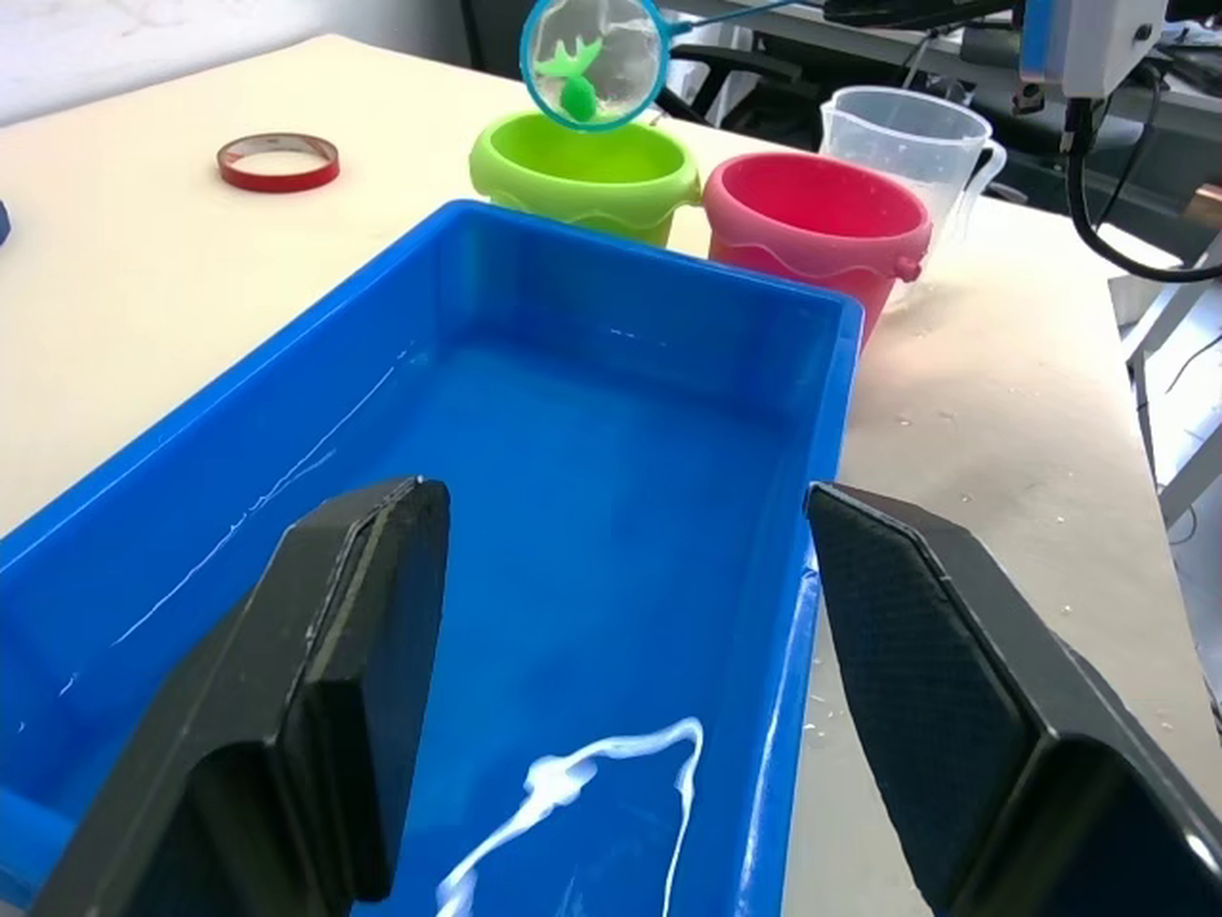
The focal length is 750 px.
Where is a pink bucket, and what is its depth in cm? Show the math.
Position in the image: (783, 237)
Opposite edges: (715, 171), (913, 279)
Size in pixels = √((913 - 715)² + (279 - 171)²) = 226 px
True size ≈ 11.5 cm
Depth = focal length · true size / size in pixels = 750 · 11.5 / 226 = 38.2 cm
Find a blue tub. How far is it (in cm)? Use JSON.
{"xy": [625, 409], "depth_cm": 34.0}
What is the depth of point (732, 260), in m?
0.380
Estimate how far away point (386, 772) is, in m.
0.065
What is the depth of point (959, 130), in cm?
48.3
